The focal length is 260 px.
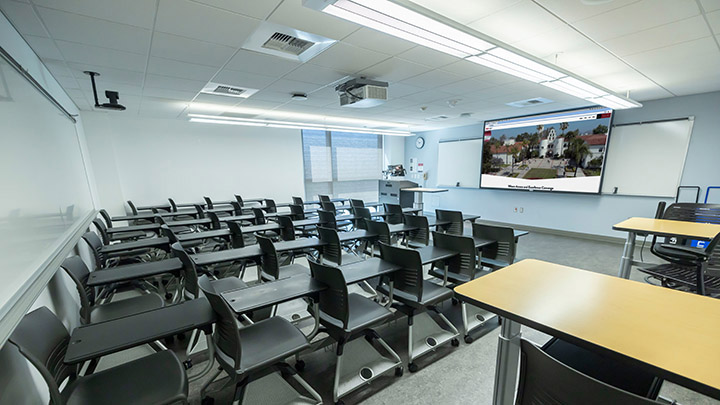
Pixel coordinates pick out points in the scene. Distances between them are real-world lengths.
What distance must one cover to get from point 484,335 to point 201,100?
5315mm

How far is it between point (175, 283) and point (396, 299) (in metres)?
3.32

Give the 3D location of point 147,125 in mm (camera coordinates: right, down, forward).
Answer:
(-4811, -1743, 5922)

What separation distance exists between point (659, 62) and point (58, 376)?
5902 millimetres

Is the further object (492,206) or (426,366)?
(492,206)

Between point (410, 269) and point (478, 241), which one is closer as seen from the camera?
point (410, 269)

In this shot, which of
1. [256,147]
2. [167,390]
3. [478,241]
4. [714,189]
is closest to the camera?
[167,390]

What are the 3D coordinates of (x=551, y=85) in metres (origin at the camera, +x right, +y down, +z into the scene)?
(2.40, -1.47, 3.28)

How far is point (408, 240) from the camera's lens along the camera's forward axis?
4.40 meters

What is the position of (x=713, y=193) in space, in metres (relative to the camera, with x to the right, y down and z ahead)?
(5.90, -0.15, 4.36)

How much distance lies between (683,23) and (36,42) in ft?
18.4

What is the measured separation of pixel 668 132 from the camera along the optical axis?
15.4ft

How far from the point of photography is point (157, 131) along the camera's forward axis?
6.04 m

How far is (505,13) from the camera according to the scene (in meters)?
2.13

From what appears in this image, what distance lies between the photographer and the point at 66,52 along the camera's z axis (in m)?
2.52

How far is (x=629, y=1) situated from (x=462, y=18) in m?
1.17

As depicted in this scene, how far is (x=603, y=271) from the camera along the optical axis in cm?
394

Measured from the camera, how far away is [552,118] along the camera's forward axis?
586cm

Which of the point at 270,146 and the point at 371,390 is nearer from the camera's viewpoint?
the point at 371,390

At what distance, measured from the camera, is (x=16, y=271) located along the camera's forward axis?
1383 millimetres

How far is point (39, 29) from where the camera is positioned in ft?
6.89

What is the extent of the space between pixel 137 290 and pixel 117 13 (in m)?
3.12

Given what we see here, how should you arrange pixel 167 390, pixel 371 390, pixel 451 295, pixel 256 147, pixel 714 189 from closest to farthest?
1. pixel 167 390
2. pixel 371 390
3. pixel 451 295
4. pixel 714 189
5. pixel 256 147
